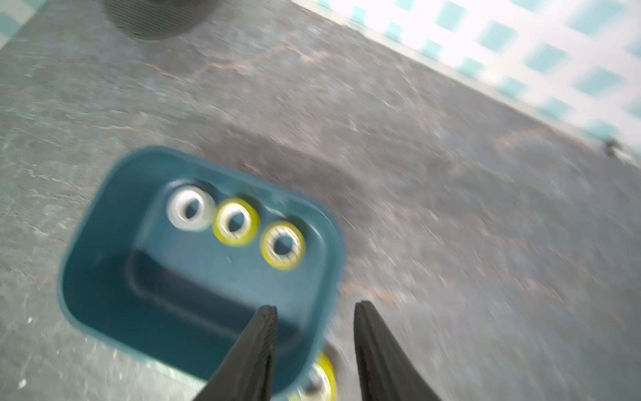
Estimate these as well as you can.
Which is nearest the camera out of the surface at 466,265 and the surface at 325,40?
The surface at 466,265.
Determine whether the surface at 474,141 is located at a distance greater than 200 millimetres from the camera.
Yes.
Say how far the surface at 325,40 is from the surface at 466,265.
331 millimetres.
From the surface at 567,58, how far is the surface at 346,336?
384 millimetres.
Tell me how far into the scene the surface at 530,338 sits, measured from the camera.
240 millimetres.
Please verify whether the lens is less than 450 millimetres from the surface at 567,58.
Yes.
